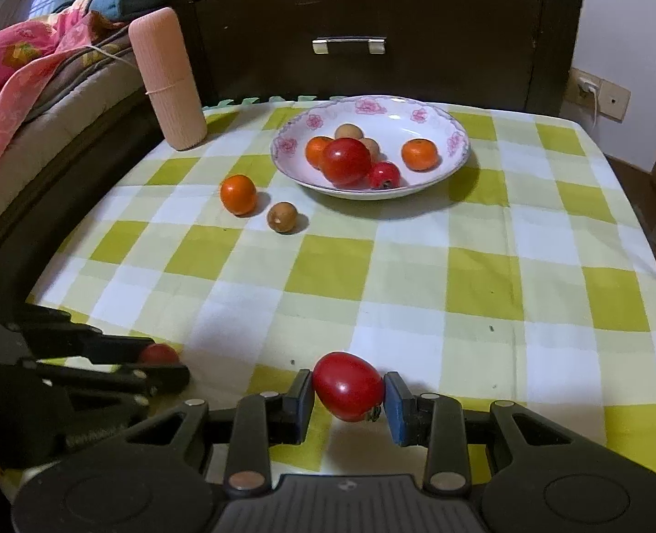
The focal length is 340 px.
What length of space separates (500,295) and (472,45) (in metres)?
0.31

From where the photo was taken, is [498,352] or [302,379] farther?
[498,352]

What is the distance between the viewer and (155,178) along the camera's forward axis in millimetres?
361

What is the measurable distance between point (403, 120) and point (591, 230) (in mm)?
221

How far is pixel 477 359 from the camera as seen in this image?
18.5 cm

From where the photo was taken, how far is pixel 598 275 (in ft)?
0.67

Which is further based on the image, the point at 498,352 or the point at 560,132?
the point at 560,132

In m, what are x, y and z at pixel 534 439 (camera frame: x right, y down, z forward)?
(0.052, 0.042, 0.066)

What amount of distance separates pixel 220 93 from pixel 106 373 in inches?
18.81

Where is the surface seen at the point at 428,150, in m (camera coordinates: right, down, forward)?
(0.086, -0.103, 0.280)

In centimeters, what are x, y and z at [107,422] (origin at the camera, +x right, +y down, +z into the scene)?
(-8.7, 5.7, 10.2)

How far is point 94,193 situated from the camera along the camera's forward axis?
0.36 meters

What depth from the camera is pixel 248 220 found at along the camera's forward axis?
0.955 feet

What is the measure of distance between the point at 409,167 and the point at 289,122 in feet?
0.43

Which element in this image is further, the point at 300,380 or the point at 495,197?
the point at 495,197

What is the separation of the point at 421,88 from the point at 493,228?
23.9cm

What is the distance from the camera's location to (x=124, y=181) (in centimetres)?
37.2

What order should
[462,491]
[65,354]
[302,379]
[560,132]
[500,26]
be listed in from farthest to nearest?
[560,132]
[500,26]
[65,354]
[302,379]
[462,491]

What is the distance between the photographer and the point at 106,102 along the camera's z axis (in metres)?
0.35

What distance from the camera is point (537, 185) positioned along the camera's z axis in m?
0.28

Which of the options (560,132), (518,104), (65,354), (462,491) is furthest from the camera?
(518,104)

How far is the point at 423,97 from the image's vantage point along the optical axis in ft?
1.28

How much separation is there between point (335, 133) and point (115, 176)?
0.30 meters
